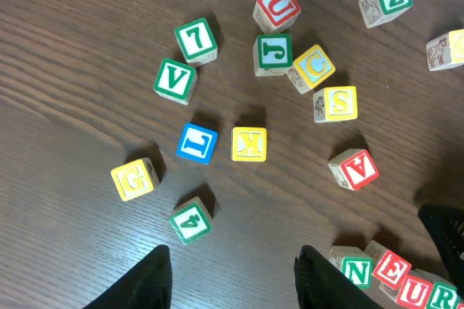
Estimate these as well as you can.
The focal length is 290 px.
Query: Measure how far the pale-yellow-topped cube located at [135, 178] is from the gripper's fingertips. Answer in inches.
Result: 7.1in.
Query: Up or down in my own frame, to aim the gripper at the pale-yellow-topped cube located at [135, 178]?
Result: Down.
